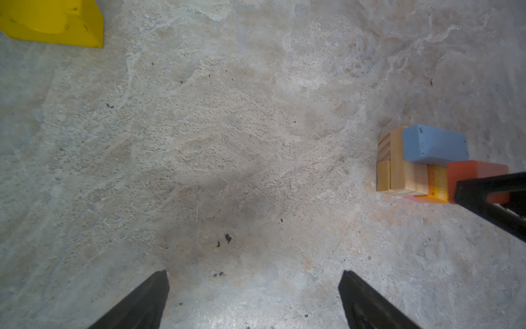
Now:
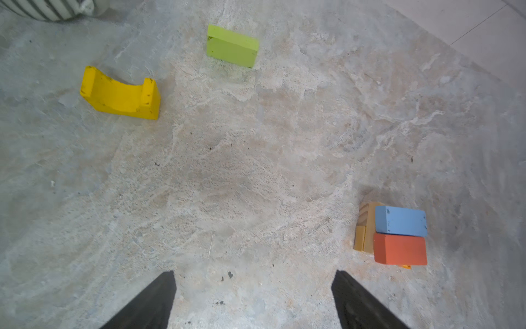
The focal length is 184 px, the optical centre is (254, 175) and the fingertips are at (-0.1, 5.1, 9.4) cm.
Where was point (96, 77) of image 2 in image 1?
out of view
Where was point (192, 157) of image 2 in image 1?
[157, 94]
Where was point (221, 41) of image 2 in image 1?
out of view
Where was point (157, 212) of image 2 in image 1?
[118, 168]
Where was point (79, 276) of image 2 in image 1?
[14, 263]
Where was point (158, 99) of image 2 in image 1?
[98, 19]
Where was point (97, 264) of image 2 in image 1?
[39, 244]
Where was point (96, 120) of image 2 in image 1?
[11, 51]
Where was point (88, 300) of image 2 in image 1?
[32, 293]
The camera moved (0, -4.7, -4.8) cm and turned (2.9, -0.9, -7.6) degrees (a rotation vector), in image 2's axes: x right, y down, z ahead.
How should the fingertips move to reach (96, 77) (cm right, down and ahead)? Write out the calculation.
Same point in image 1: out of view, so can't triangulate
Depth ≈ 17.1 cm
Right of the camera ≈ -14.7 cm
Down from the camera ≈ -8.6 cm
From the fingertips = (right, down, depth) - fingertips = (-14.7, -8.6, 17.1) - (-0.1, 5.1, 9.4) = (-14.6, -13.7, 7.7) cm
Would closing now pinch that exact spot? no
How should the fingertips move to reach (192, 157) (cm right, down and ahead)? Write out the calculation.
Same point in image 1: (157, 94)
Lens distortion: small
Corrected for the turn = (157, 94) rotated by (-2.9, 0.9, 7.6) degrees = (173, 94)
Parallax in y = 94 - 157 = -63 px
Pixels from centre = 94 - 175 = -81 px
Depth = (focal length × move down - pixels from centre × move ahead) / parallax = (184 × (-4.7) - (-81) × (-4.8)) / (-63) = (-864.8 - 388.8) / (-63) = -1253.6 / (-63) = 19.9 cm
Right of the camera = (x - centre x) × depth / focal length = (192 - 254) × 19.9 / 184 = -6.7 cm
Down from the camera = (y - centre y) × depth / focal length = (157 - 175) × 19.9 / 184 = -1.9 cm
From the fingertips = (right, down, depth) - fingertips = (-6.7, -1.9, 19.9) - (-0.1, 5.1, 9.4) = (-6.6, -7.0, 10.5) cm
Would closing now pinch that exact spot? no
